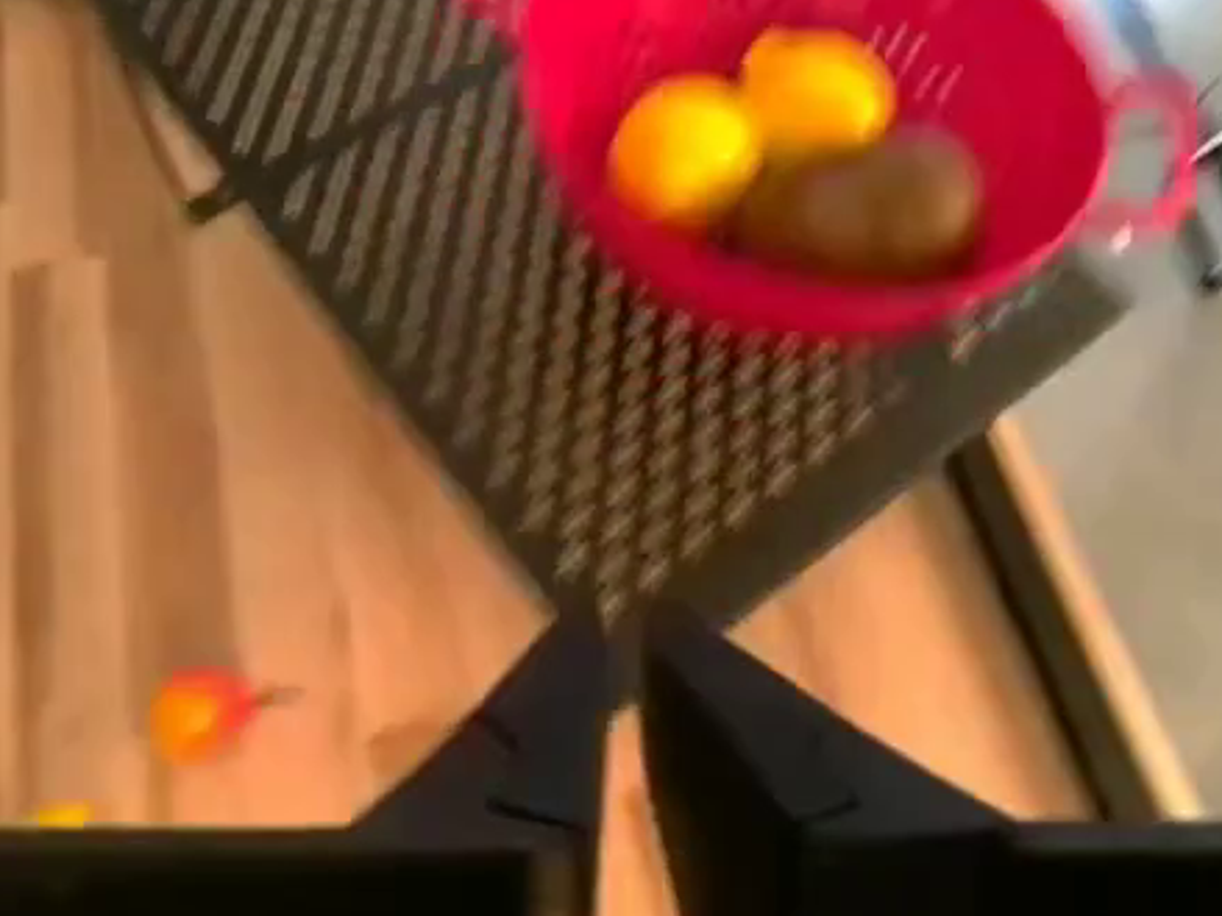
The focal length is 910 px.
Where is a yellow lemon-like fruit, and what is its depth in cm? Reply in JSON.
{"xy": [816, 82], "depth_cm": 25.3}
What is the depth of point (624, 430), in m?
0.26
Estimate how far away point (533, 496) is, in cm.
25.2
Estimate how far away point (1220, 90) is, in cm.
169.5
